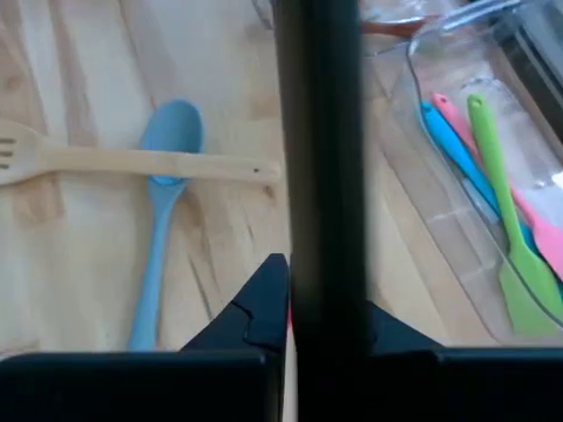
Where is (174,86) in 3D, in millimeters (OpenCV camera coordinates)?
(-103, -120, 359)

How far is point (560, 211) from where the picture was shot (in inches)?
13.78

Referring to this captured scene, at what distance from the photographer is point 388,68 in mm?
382

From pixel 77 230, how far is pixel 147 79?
6.18 inches

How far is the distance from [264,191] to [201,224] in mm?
62

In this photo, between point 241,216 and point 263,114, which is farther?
point 263,114

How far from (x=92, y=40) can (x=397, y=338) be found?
16.34 inches

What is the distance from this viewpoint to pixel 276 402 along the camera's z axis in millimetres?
36

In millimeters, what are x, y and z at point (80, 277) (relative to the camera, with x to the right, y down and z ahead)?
(-165, 54, 302)

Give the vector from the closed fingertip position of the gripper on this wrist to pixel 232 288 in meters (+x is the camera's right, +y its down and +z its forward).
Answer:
(-0.044, 0.046, 0.201)

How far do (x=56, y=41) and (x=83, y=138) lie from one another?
115 mm

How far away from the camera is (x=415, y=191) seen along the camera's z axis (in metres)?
0.347

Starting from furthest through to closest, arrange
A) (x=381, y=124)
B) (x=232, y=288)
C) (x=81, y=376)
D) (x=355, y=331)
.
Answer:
(x=381, y=124) > (x=232, y=288) > (x=355, y=331) > (x=81, y=376)

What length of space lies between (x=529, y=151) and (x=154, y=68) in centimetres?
36.4

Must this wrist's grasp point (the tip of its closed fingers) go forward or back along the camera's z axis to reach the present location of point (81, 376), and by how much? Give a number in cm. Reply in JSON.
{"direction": "back", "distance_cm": 7.7}

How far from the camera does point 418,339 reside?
6.4cm

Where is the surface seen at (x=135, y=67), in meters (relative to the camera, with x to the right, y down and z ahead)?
(-0.143, -0.140, 0.362)

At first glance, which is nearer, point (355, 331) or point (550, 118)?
point (355, 331)

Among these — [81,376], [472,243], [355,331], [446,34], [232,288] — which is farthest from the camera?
[446,34]

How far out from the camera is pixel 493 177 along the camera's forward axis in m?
0.340

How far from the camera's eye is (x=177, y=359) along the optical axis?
34 mm

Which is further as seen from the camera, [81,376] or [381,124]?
[381,124]

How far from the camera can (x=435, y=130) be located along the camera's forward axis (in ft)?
1.170

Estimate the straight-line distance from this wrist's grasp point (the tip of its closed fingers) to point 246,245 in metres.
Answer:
0.215

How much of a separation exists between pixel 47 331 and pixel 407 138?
35.0 centimetres

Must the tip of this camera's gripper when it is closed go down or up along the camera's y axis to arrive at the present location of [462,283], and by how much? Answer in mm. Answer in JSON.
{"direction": "down", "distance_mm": 42}

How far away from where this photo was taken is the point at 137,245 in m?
0.314
